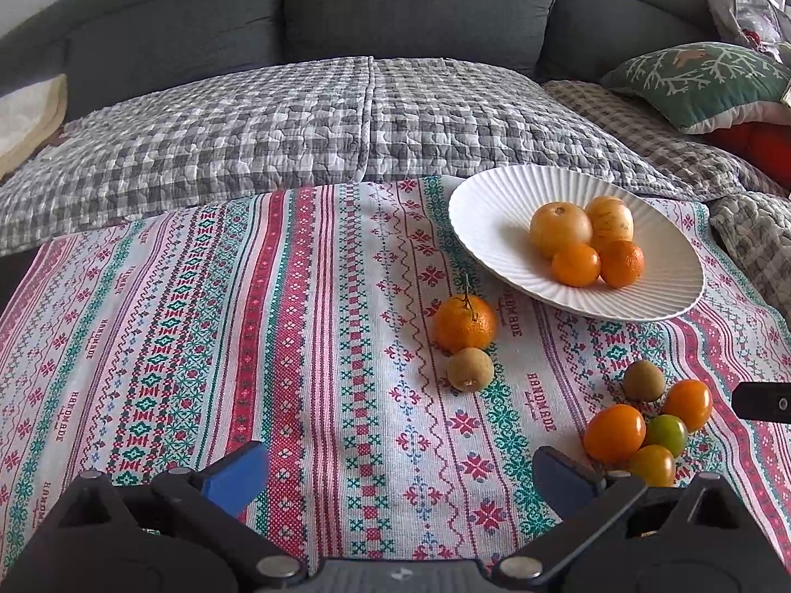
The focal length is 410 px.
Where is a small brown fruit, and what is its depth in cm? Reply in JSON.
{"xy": [469, 368], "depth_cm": 22.5}
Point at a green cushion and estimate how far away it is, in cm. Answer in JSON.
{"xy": [694, 82], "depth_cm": 38.9}
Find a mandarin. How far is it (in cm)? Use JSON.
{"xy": [464, 321], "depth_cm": 23.6}
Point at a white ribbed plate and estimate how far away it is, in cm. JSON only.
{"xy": [483, 216], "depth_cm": 31.5}
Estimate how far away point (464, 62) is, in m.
0.66
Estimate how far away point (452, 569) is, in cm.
5.9
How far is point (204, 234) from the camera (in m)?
0.34
